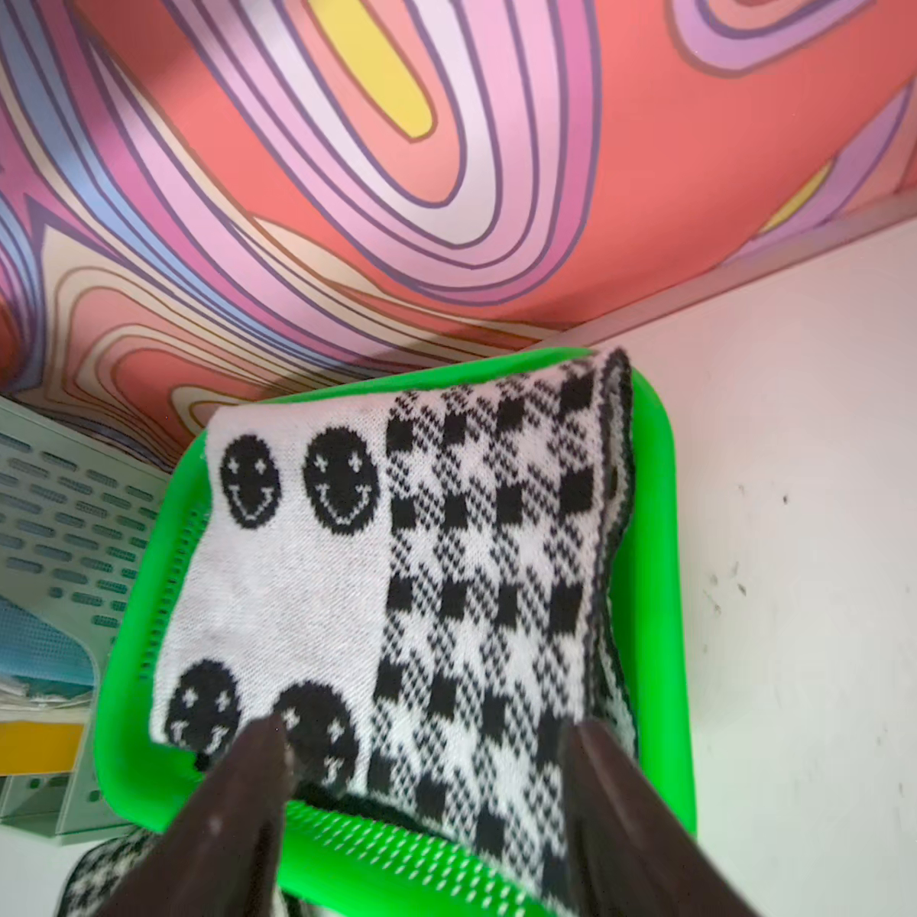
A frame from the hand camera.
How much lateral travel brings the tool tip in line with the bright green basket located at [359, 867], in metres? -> left: 0.038 m
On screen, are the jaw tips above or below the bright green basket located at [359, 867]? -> above
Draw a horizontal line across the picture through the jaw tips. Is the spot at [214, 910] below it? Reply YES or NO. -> YES
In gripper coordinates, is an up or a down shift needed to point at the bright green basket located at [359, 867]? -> down
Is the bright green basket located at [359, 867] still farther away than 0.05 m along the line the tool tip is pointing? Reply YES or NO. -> YES
